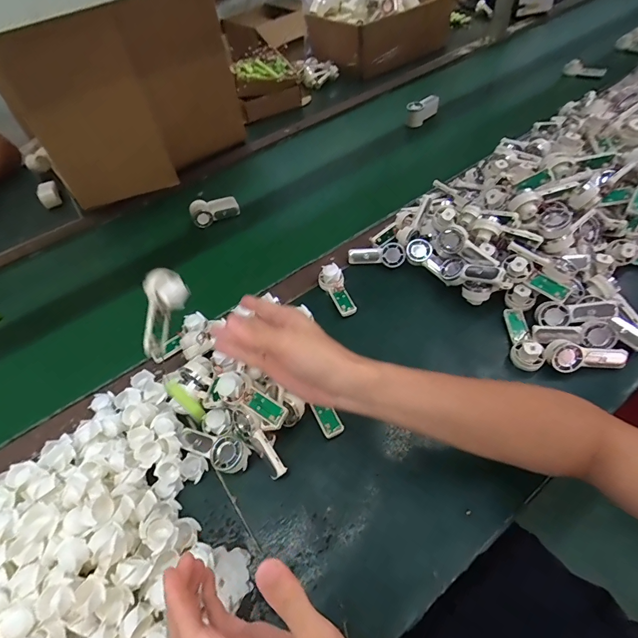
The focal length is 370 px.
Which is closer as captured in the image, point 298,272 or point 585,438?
point 585,438

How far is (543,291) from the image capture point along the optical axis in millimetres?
523

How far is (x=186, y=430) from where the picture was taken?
46.9cm

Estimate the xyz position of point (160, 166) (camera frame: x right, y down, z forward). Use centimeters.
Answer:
(-34.2, -32.8, 79.1)

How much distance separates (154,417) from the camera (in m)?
0.465

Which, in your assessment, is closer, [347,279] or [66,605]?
[66,605]

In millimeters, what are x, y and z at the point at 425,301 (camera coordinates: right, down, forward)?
(163, -28, 573)

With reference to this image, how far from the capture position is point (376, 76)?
3.836 ft

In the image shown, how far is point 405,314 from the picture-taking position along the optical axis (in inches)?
22.10

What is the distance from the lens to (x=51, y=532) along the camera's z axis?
1.166ft

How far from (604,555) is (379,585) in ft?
1.984

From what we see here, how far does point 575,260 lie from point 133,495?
2.126 ft

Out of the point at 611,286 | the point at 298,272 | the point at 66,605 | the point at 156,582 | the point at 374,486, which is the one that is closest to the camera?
the point at 66,605

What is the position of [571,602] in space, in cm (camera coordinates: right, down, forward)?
(30.0, 33.8, 45.6)

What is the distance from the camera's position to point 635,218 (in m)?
0.574

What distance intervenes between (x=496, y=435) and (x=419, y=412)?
3.11 inches

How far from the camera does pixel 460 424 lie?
34.2 cm

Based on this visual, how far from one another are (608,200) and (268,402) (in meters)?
0.581

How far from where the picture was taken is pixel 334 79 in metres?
1.086

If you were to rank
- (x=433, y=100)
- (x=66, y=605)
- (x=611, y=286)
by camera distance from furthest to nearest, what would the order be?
(x=433, y=100)
(x=611, y=286)
(x=66, y=605)

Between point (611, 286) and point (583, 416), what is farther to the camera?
point (611, 286)

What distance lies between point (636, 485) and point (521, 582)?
256 millimetres

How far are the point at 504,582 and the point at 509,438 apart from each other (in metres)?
0.278
